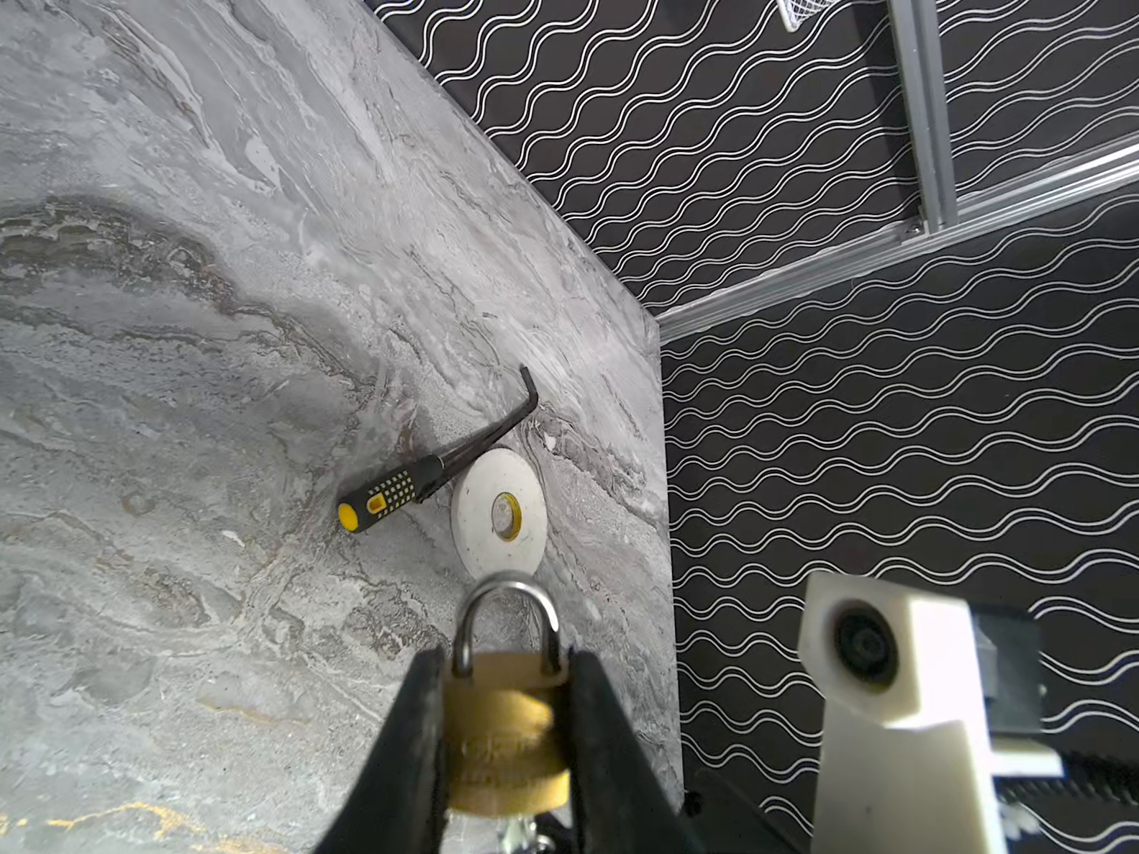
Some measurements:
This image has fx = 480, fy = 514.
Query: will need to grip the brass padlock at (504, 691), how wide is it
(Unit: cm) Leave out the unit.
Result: 2.0
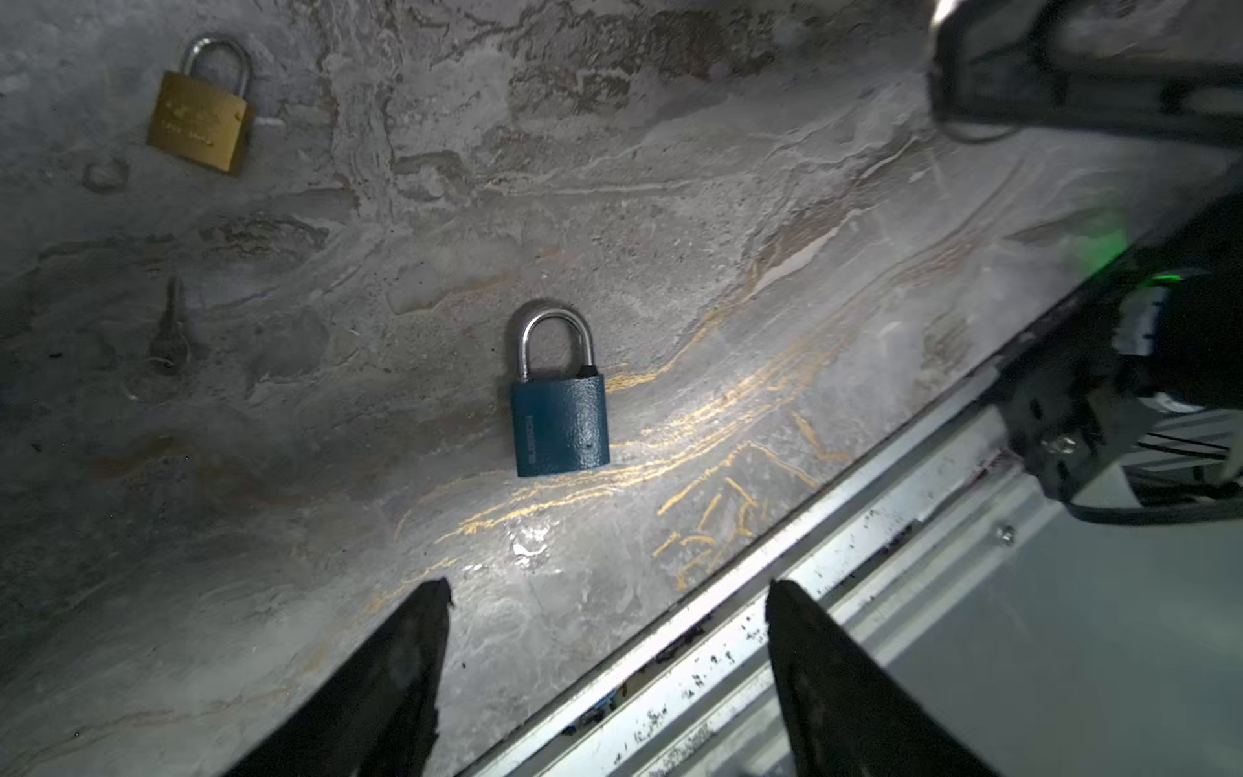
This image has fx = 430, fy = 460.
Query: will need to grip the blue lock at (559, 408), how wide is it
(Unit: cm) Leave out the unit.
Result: 3.7
